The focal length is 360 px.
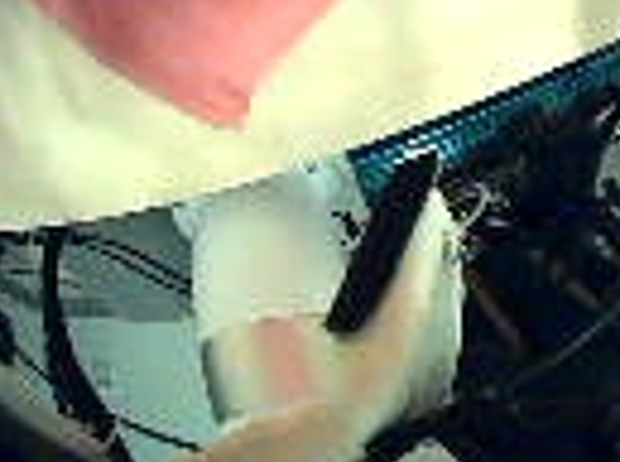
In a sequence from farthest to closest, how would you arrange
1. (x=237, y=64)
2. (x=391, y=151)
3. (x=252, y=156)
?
1. (x=391, y=151)
2. (x=252, y=156)
3. (x=237, y=64)

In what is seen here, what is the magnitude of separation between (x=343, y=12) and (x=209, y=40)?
6.1 centimetres

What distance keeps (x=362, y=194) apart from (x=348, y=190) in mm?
25

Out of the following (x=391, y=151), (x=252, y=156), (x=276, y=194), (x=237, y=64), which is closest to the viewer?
(x=237, y=64)

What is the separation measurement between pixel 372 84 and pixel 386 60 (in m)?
0.02

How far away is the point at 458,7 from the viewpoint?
5.98 inches

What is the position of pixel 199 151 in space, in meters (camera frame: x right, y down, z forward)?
(-0.059, -0.036, 0.208)

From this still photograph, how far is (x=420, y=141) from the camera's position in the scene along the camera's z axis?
0.29m

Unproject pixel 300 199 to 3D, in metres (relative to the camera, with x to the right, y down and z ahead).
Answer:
(-0.006, -0.019, 0.254)

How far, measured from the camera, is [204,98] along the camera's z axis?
162mm

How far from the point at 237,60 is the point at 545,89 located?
271 millimetres

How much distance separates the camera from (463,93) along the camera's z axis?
7.90 inches

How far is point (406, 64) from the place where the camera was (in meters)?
0.18

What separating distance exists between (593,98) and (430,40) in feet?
0.88

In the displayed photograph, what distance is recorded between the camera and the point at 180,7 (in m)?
0.13

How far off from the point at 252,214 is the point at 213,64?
0.322ft

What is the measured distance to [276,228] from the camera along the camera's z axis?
0.23 metres

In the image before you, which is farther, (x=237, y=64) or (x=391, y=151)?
(x=391, y=151)

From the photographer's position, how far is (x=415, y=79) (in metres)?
0.19

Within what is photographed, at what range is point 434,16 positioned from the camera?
6.11 inches

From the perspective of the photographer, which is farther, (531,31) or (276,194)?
(276,194)

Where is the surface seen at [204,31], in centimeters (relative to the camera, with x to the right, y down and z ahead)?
(-4.8, -7.2, 14.2)
